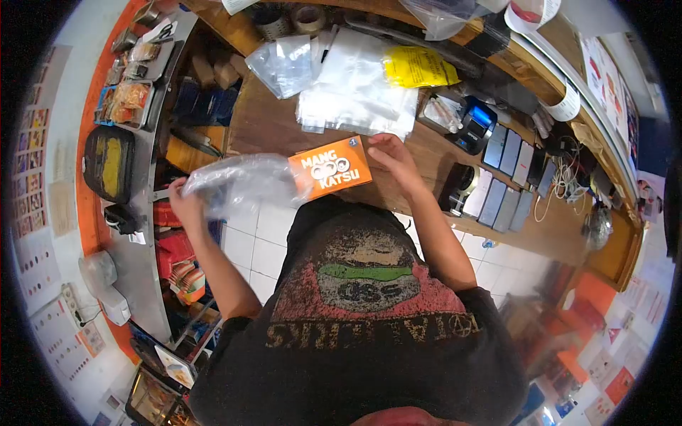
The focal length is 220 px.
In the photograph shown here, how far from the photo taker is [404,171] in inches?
15.67

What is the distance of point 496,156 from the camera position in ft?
1.964

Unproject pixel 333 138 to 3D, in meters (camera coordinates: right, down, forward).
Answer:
(-0.038, -0.200, 0.608)

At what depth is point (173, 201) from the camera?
0.378 m

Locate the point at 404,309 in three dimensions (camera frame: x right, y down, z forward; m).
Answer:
(0.064, 0.112, 0.218)

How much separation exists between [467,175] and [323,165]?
395 millimetres

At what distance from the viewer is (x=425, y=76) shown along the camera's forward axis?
49.5cm

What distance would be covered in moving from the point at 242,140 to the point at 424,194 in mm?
546

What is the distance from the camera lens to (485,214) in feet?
2.114

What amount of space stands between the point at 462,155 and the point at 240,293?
701mm

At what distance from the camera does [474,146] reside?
557mm

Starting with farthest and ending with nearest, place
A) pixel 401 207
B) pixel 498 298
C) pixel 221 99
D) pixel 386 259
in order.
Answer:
pixel 498 298, pixel 221 99, pixel 401 207, pixel 386 259

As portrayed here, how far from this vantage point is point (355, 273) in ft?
0.895

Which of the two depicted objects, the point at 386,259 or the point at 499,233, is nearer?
the point at 386,259

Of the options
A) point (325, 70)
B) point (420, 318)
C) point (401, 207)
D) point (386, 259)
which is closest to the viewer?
point (420, 318)

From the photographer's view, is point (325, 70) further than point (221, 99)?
No

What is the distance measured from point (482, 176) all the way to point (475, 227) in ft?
0.573

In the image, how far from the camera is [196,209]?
37.6 cm

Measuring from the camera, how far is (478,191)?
0.631m

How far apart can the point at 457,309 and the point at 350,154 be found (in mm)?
389

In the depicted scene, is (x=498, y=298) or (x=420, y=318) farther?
(x=498, y=298)

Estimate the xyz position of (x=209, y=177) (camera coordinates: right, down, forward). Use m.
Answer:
(-0.293, -0.064, 0.398)

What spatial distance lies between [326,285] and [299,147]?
46.9cm
